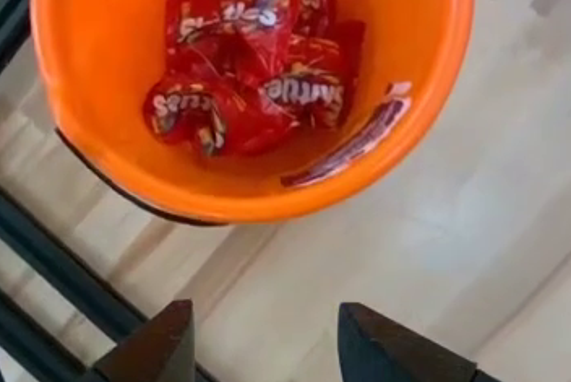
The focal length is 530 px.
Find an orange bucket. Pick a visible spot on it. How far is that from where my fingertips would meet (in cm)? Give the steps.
Where the fingertips would meet: pixel (269, 325), depth: about 11.0 cm
Orange bucket: pixel (104, 98), depth: about 23.1 cm
Ahead = object depth - fingertip depth = 23.1 - 11.0 = 12.1 cm
Right of the fingertips: about -6.1 cm
Down from the fingertips: about -7.8 cm
Straight-line distance = sqrt(ahead^2 + right^2 + down^2) = sqrt(12.1^2 + (-6.1)^2 + (-7.8)^2) = 15.6 cm
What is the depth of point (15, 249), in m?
0.339
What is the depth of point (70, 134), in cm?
20.0
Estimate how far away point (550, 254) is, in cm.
31.9
